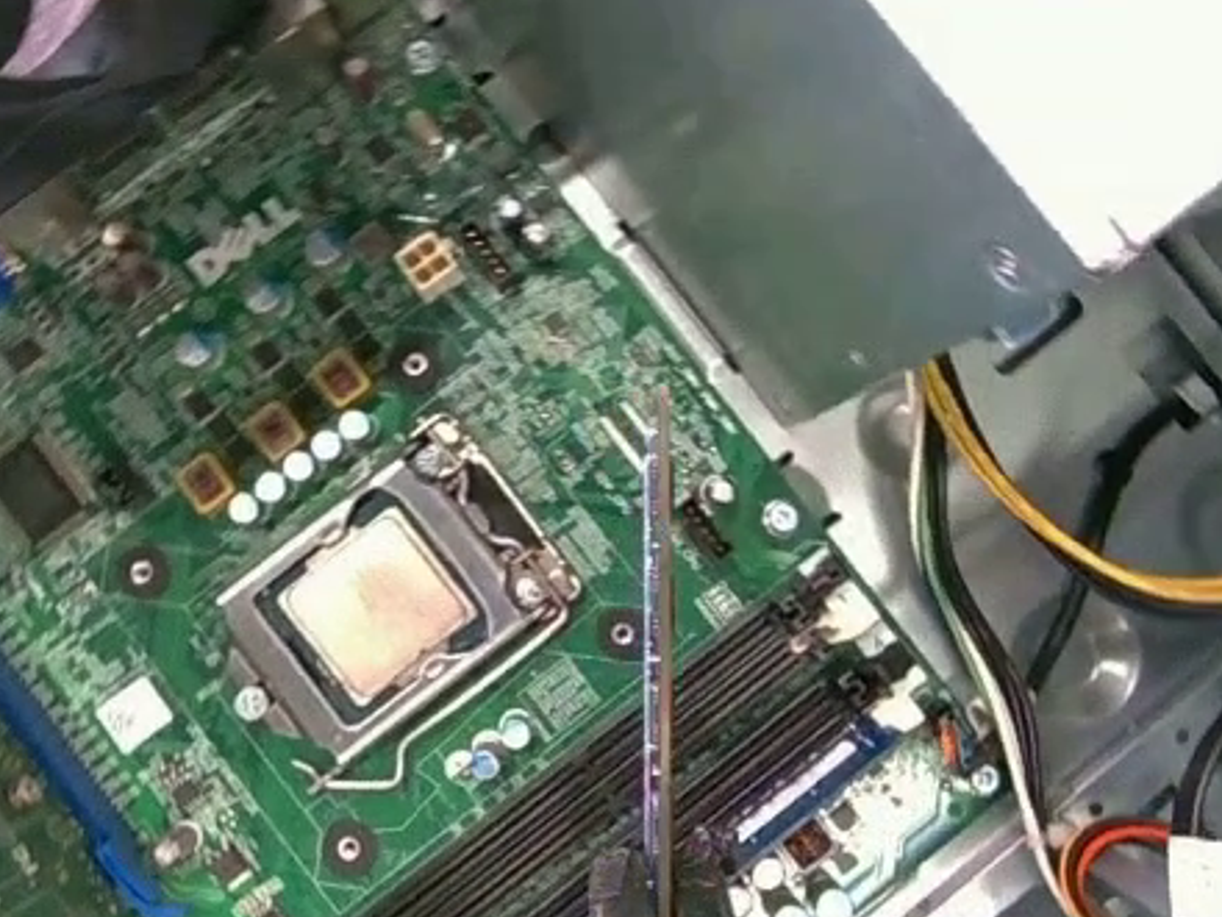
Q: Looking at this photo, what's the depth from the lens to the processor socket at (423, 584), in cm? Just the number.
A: 23.6
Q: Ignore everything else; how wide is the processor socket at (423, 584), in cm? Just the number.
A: 6.6
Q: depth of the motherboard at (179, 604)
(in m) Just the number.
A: 0.241
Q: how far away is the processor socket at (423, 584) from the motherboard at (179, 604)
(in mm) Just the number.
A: 55
